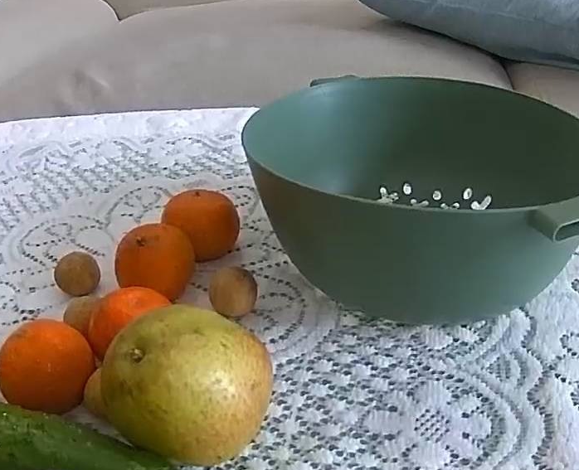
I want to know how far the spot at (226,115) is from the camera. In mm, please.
I'd estimate 601 mm.

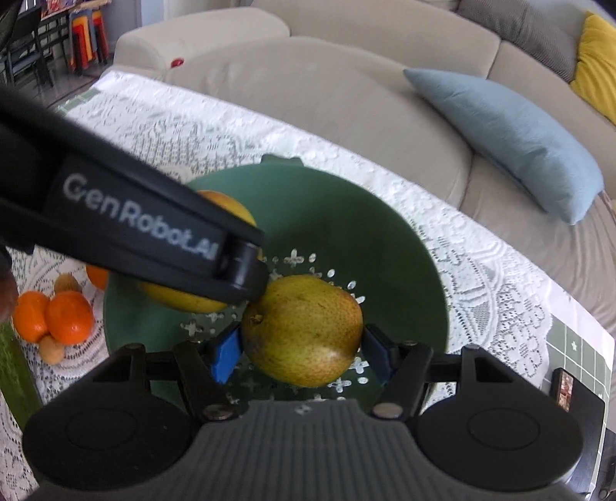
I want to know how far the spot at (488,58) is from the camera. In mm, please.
I'd estimate 638 mm.

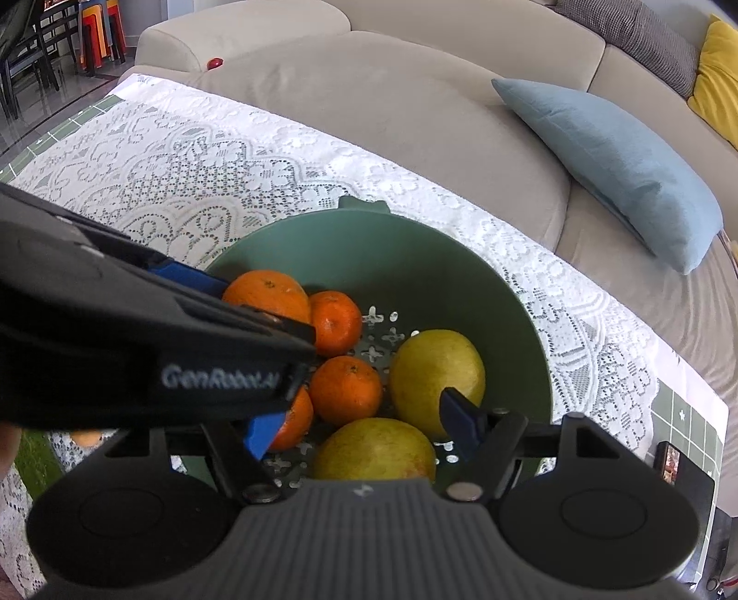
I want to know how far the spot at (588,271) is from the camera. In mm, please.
I'd estimate 377 mm.

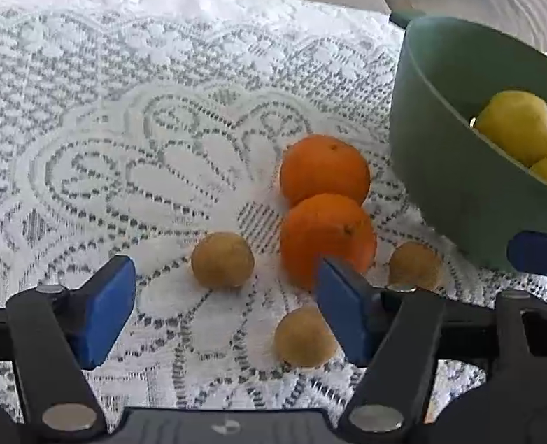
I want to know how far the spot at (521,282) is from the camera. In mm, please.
I'd estimate 296 mm.

